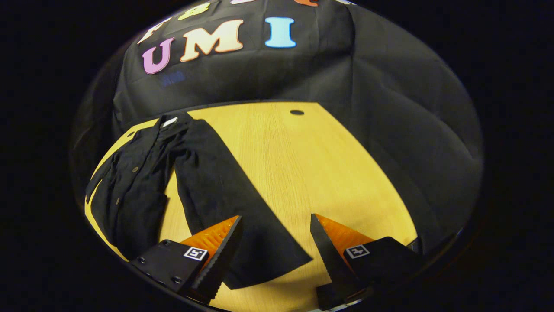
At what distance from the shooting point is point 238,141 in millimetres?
372

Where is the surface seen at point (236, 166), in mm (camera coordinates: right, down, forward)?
(-80, -8, 296)

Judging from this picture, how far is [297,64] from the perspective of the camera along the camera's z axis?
0.57 metres

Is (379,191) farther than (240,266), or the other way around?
(379,191)

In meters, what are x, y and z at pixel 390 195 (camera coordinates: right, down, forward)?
(0.266, 0.066, 0.242)

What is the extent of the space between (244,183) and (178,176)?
0.16 meters

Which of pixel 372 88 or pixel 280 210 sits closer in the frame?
pixel 280 210

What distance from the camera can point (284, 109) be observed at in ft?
1.82

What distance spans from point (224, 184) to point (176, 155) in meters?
0.19

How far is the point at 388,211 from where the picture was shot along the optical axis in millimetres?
212

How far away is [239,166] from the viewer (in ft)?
0.97

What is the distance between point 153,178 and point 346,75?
106.1cm

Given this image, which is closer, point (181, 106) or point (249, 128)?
point (249, 128)

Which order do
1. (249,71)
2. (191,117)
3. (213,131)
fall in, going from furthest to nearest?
1. (249,71)
2. (191,117)
3. (213,131)

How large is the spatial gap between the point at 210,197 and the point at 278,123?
347mm

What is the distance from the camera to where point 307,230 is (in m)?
0.20

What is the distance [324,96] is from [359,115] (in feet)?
0.85

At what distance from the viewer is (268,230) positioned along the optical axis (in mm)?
195

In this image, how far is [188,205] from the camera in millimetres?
216

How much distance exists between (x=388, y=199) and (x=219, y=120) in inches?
23.61

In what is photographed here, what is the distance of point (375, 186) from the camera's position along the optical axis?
0.854ft

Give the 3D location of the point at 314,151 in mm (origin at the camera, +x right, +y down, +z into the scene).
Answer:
(99, -51, 344)

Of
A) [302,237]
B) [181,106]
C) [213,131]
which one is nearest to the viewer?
[302,237]
